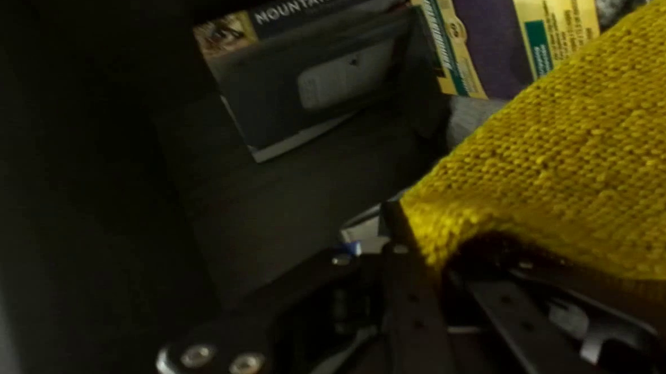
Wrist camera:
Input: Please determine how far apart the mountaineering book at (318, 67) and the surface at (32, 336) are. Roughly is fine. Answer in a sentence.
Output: The distance separating the mountaineering book at (318, 67) and the surface at (32, 336) is roughly 0.32 m.
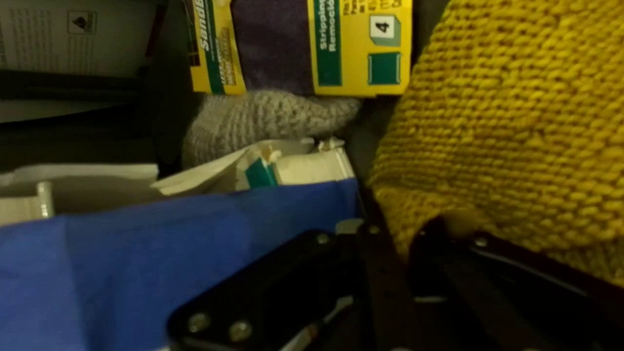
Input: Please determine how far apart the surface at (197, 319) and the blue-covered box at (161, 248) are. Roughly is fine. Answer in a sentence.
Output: The distance separating the surface at (197, 319) and the blue-covered box at (161, 248) is roughly 0.04 m.
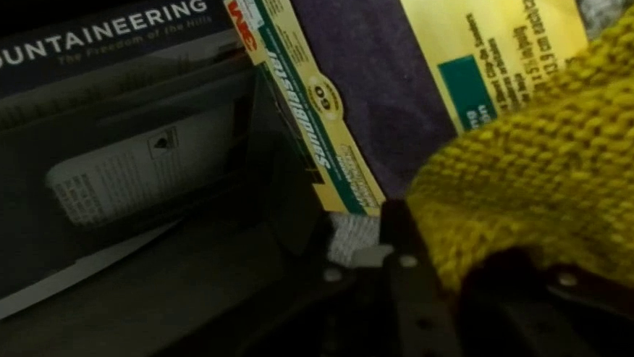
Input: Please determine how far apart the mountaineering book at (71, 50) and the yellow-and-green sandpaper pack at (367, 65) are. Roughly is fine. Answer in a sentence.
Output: The distance separating the mountaineering book at (71, 50) and the yellow-and-green sandpaper pack at (367, 65) is roughly 0.16 m.
